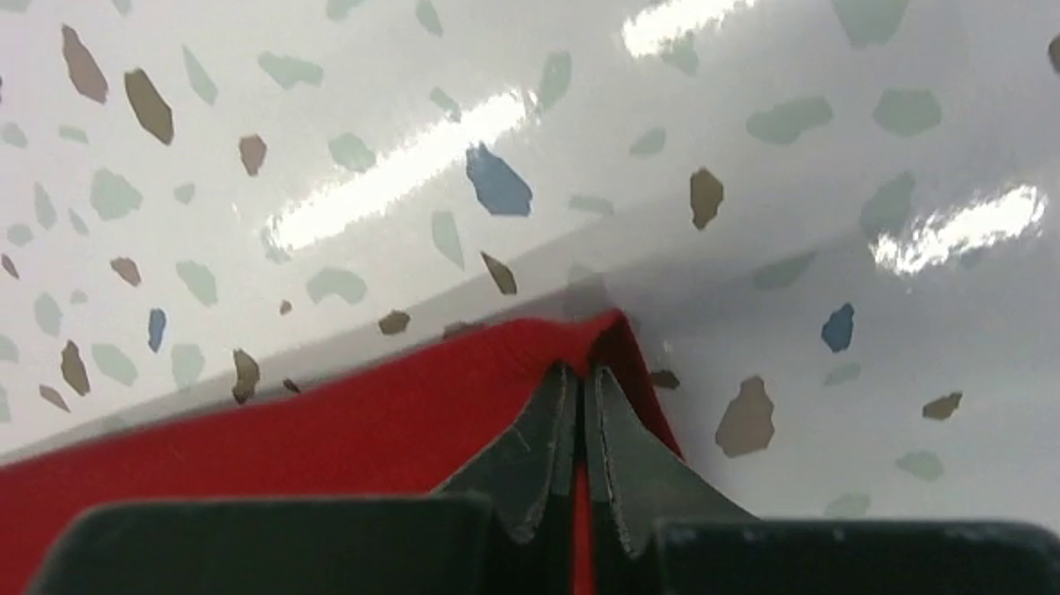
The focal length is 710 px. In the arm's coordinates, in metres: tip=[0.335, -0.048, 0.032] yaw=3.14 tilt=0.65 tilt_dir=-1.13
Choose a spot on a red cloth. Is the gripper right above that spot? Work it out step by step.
Red cloth: at (397, 425)
Going straight down, the gripper lands at: (602, 356)
Gap right in the image ~ -0.054 m
Gap up in the image ~ -0.024 m
Image right, in the arm's axes = (cos(yaw), sin(yaw)) = (cos(3.14), sin(3.14)) = (-1.000, 0.002)
Image up, in the arm's axes = (-sin(yaw), cos(yaw)) = (-0.002, -1.000)
Move = gap right * image right + gap up * image up = -0.054 * (-1.000, 0.002) + (-0.024) * (-0.002, -1.000) = (0.054, 0.024) m
New position = tip + move = (0.335, -0.048) + (0.054, 0.024) = (0.389, -0.024) m
Distance to move = sqrt(0.054**2 + 0.024**2) = 0.059 m
Lined up (within 0.02 m)? 0.059 >= 0.02, so no
